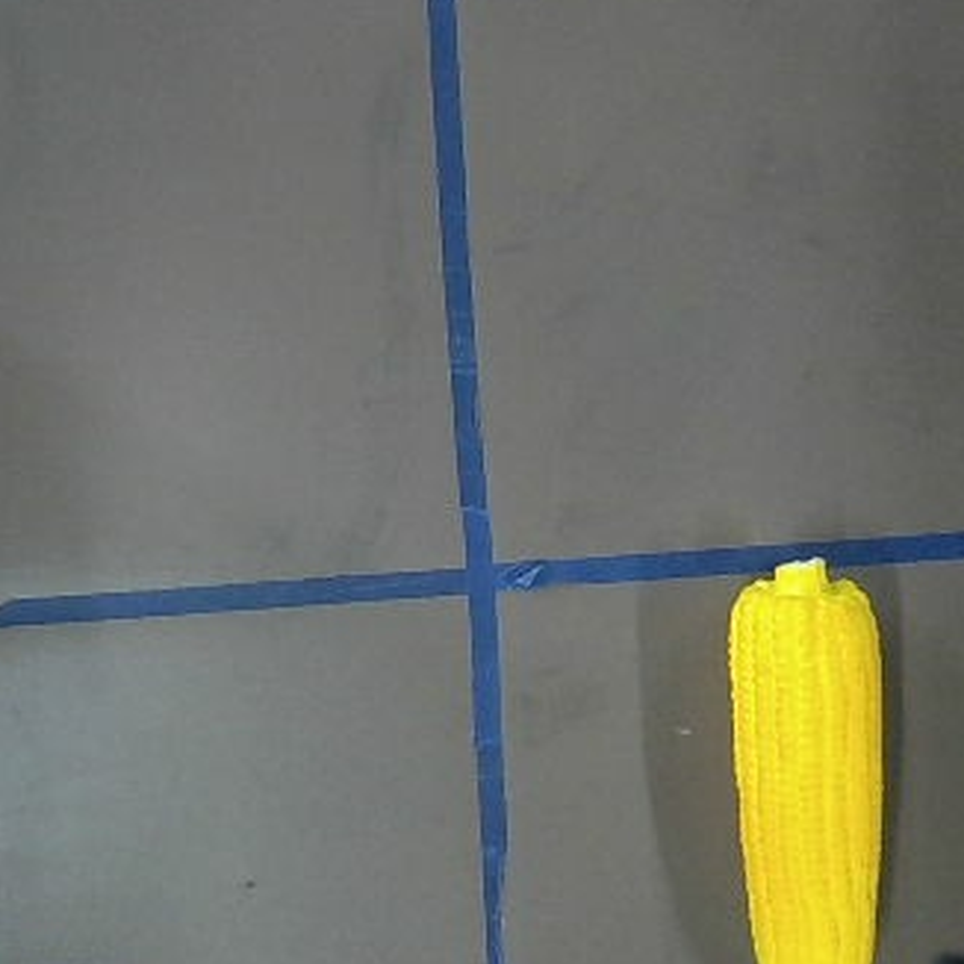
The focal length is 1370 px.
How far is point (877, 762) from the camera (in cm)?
47.3
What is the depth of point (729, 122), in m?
0.487
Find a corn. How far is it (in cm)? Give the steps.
Position in the image: (806, 667)
Edges: (741, 824), (879, 817)
Apparent span = sqrt((879 - 741)^2 + (824 - 817)^2) = 138 px
Actual span ≈ 4.6 cm
Distance = focal length * actual span / apparent span = 1370 * 4.6 / 138 = 45.7 cm
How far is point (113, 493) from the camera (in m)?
0.499
